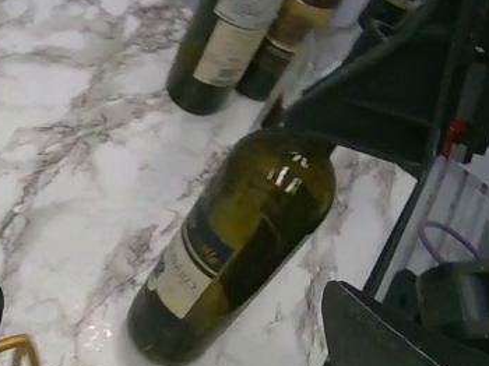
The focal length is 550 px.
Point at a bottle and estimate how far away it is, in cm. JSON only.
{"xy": [231, 249], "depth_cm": 33.9}
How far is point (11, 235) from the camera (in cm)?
48.0
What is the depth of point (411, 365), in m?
0.09
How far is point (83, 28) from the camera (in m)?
0.63
